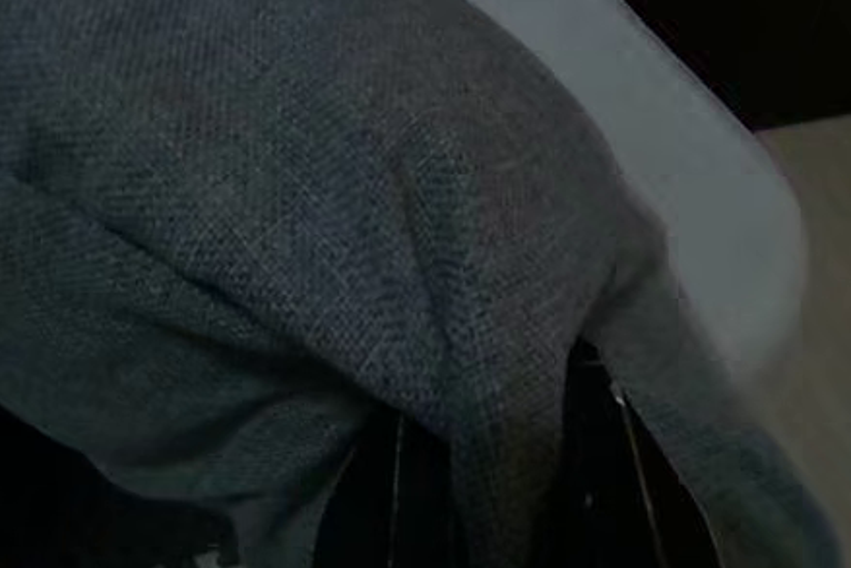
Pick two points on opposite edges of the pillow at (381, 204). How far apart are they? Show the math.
True span: about 9.8 cm
Edge pixels: (127, 487), (522, 48)
Span in the image = sqrt((522 - 127)^2 + (487 - 48)^2) = 591 px
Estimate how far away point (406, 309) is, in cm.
8.1
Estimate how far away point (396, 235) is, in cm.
8.4
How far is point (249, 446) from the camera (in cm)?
11.2
